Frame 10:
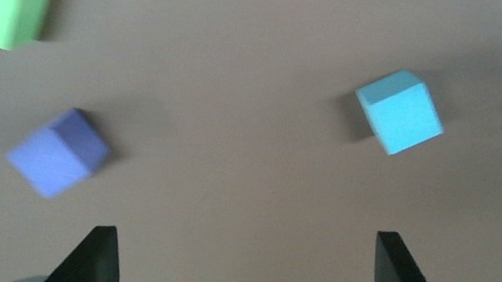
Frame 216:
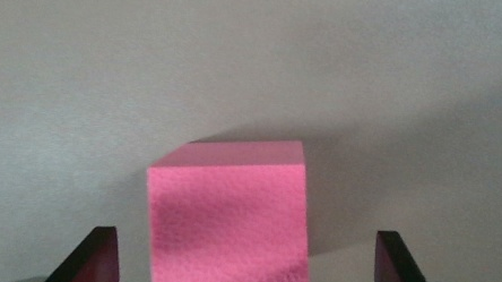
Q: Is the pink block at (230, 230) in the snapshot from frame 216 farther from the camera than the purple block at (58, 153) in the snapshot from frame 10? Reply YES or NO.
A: NO
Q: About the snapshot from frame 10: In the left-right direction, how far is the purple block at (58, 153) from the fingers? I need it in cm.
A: 21.1 cm to the left
